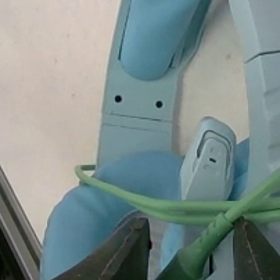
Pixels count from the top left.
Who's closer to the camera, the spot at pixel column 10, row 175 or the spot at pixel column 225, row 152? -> spot at pixel column 225, row 152
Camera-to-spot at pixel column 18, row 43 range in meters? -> 0.464
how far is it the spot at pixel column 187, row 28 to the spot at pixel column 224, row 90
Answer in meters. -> 0.037
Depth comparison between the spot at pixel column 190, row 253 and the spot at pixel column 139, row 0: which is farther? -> spot at pixel column 139, row 0
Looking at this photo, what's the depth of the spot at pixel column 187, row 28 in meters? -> 0.281
